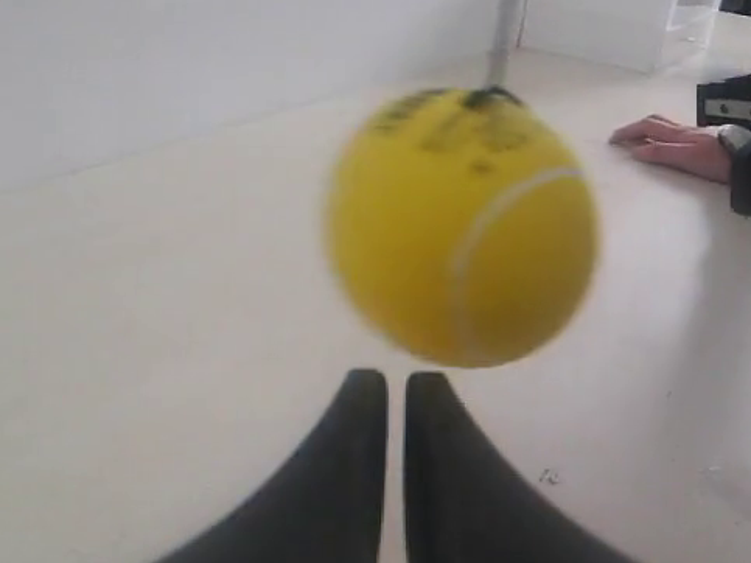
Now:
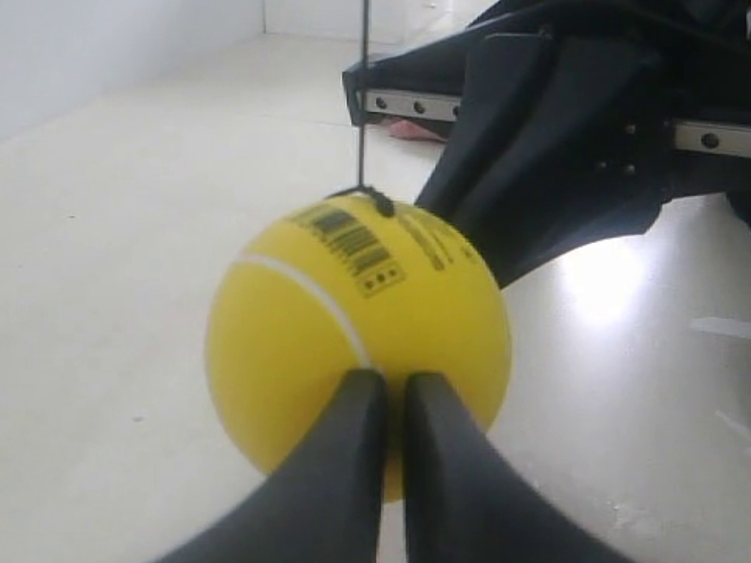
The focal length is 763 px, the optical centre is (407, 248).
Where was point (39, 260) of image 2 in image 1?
[317, 210]
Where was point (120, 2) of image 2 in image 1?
[404, 3]
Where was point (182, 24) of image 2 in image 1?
[450, 29]
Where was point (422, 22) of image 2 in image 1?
[675, 55]
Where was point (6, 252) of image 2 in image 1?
[292, 199]
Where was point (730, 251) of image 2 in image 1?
out of view
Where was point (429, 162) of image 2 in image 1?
[670, 188]
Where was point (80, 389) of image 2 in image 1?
[345, 317]
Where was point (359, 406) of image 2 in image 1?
on the gripper
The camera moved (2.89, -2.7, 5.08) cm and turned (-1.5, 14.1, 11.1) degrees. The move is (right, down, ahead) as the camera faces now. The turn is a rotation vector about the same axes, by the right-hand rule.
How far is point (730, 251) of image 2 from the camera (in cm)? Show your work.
In image 1: out of view, so can't triangulate
Depth: about 60.1 cm
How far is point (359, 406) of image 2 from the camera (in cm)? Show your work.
In image 1: it moves with the camera, so can't triangulate
Depth: about 10.1 cm
